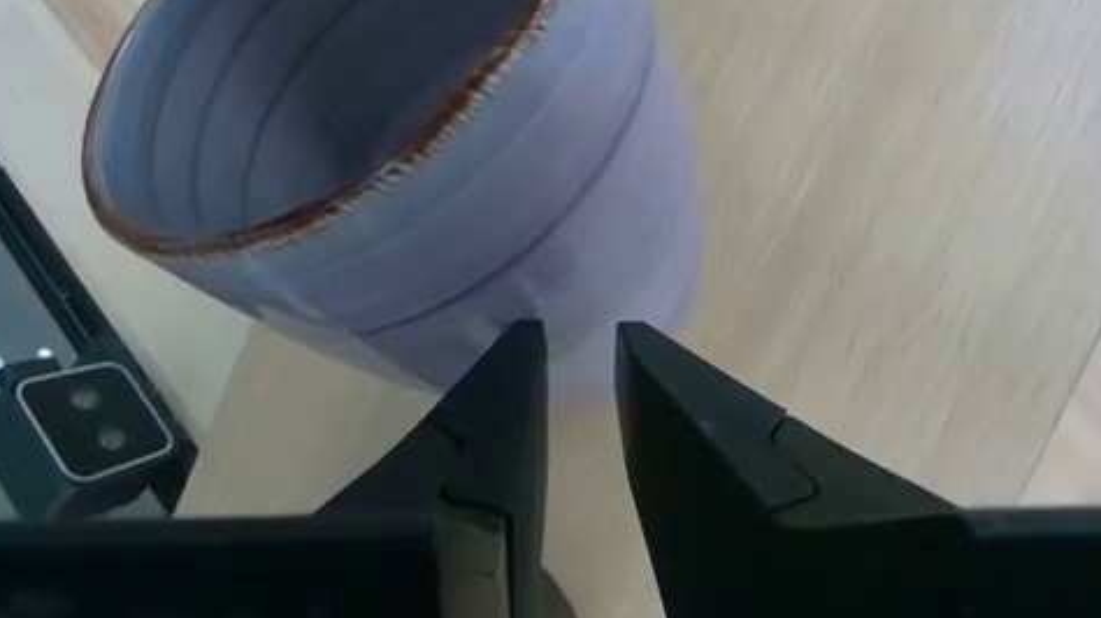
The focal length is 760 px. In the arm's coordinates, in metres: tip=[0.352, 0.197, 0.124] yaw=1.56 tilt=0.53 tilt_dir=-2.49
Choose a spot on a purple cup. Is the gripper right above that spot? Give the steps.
Purple cup: at (335, 36)
Spot straight below the gripper: (689, 315)
Gap right in the image ~ -0.057 m
Gap up in the image ~ 0.055 m
Image right, in the arm's axes = (cos(yaw), sin(yaw)) = (cos(1.56), sin(1.56)) = (0.011, 1.000)
Image up, in the arm's axes = (-sin(yaw), cos(yaw)) = (-1.000, 0.011)
Move = gap right * image right + gap up * image up = -0.057 * (0.011, 1.000) + 0.055 * (-1.000, 0.011) = (-0.056, -0.056) m
New position = tip + move = (0.352, 0.197) + (-0.056, -0.056) = (0.296, 0.141) m
Length of the move = sqrt((-0.056)**2 + (-0.056)**2) = 0.079 m
Lined up (within 0.02 m)? 0.079 >= 0.02, so no
